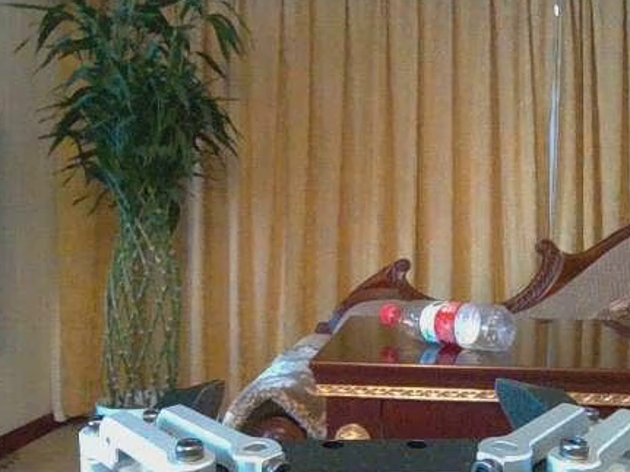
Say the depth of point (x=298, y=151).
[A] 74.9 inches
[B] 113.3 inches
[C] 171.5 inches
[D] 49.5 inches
B
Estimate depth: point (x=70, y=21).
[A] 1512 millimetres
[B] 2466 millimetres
B
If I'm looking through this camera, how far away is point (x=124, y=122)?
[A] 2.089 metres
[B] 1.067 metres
A
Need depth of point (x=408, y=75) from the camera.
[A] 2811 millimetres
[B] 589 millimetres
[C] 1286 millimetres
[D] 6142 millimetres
A
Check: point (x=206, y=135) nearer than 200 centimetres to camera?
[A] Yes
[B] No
B
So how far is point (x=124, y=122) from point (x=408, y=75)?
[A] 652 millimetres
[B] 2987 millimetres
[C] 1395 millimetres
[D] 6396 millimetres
C
